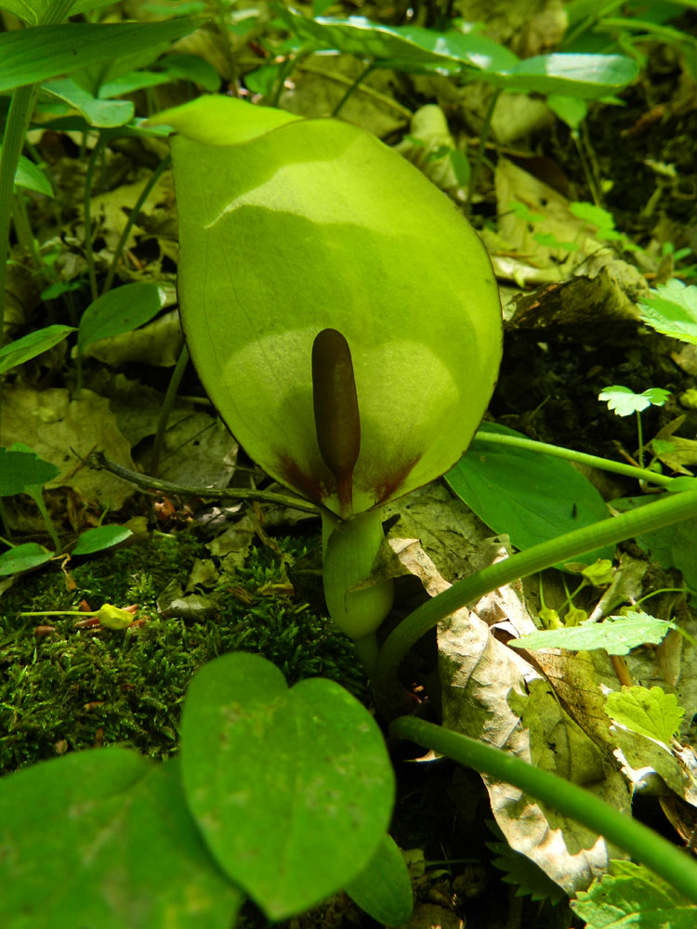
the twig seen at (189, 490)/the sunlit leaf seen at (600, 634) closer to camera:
sunlit leaf
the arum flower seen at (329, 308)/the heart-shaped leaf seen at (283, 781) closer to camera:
heart-shaped leaf
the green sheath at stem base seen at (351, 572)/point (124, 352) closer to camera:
green sheath at stem base seen at (351, 572)
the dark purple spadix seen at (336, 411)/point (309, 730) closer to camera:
point (309, 730)
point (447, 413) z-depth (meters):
0.249
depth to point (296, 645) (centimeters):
27.9
